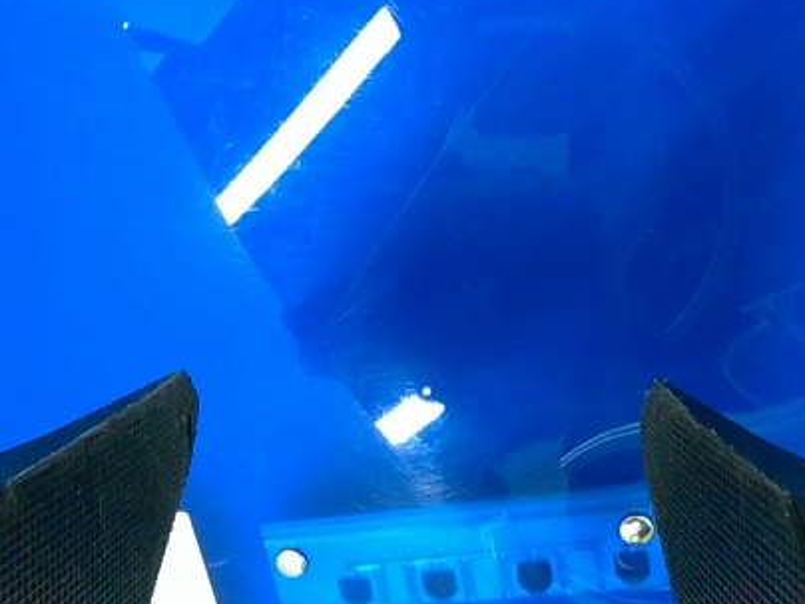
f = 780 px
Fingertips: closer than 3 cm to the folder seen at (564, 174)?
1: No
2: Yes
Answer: 1: No
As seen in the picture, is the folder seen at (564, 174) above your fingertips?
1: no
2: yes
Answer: 2: yes
